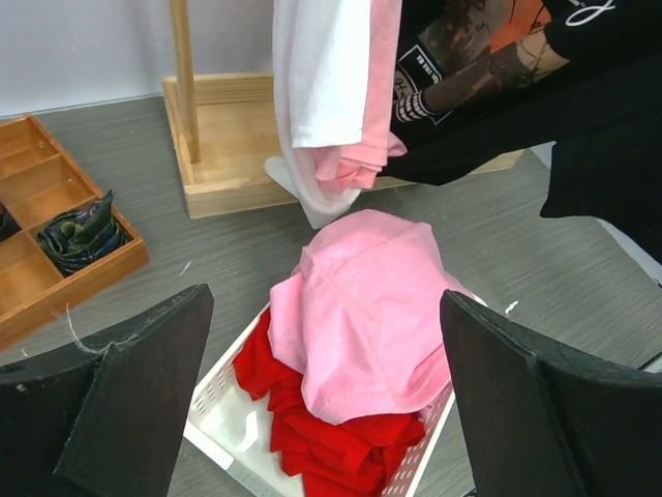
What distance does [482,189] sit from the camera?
694 millimetres

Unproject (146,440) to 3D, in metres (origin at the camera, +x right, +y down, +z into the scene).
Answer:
(-0.045, 0.046, 0.098)

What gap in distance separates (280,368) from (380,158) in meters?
0.205

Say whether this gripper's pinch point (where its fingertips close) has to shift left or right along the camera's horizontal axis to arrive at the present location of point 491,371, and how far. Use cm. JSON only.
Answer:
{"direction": "right", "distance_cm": 4.3}

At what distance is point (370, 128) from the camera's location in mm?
336

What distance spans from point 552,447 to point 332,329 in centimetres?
25.4

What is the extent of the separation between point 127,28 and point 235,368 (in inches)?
20.17

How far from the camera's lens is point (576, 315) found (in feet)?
1.937

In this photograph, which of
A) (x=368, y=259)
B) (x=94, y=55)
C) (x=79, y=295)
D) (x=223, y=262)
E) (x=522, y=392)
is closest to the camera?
(x=522, y=392)

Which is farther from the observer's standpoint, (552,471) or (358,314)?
(358,314)

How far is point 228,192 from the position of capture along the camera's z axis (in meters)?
0.530

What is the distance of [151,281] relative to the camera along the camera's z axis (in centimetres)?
49.3

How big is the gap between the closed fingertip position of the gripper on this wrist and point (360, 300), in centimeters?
19.8

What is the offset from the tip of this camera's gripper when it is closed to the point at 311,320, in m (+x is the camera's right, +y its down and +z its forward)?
(-0.014, 0.040, 0.179)

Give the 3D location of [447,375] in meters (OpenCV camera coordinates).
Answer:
(0.102, 0.109, 0.355)

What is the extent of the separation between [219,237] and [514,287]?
1.408ft

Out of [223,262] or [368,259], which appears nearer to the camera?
[368,259]

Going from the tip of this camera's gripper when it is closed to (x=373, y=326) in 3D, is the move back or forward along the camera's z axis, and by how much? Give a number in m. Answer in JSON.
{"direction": "forward", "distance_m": 0.190}

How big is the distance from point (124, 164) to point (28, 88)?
184 mm

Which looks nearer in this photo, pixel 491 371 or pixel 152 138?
pixel 491 371

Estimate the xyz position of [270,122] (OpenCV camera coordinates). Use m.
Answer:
(-0.101, -0.212, 0.674)

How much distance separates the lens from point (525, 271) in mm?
616

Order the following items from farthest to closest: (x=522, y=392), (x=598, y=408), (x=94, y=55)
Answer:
(x=94, y=55) → (x=522, y=392) → (x=598, y=408)

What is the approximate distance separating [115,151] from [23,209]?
144 mm

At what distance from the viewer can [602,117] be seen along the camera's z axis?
0.309 m

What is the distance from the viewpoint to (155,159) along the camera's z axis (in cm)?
59.1

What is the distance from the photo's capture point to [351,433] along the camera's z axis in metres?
0.380
